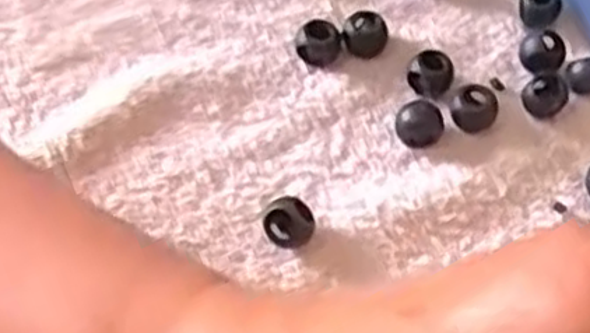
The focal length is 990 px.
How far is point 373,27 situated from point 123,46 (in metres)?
0.085

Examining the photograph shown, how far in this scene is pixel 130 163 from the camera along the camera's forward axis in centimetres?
31.5

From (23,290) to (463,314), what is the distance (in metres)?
0.085

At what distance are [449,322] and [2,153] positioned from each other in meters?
0.118

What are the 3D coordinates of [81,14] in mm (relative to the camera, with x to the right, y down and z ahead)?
(-73, -52, 350)

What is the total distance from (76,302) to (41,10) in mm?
182

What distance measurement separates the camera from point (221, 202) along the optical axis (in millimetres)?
309

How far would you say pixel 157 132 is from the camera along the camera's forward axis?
0.321m

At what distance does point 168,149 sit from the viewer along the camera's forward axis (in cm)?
31.9

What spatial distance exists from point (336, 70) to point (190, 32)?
0.052 meters

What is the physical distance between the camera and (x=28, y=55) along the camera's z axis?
339 millimetres

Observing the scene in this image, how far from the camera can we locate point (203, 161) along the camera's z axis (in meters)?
0.318

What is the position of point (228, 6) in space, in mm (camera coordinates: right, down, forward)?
(-23, -56, 353)

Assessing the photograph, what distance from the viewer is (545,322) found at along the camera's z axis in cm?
15.9

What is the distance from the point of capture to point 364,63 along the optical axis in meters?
0.339

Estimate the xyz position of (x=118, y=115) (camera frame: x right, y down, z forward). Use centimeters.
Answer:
(-5.6, -1.6, 32.2)

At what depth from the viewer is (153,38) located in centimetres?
34.2

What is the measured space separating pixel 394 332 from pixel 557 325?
2.9 cm
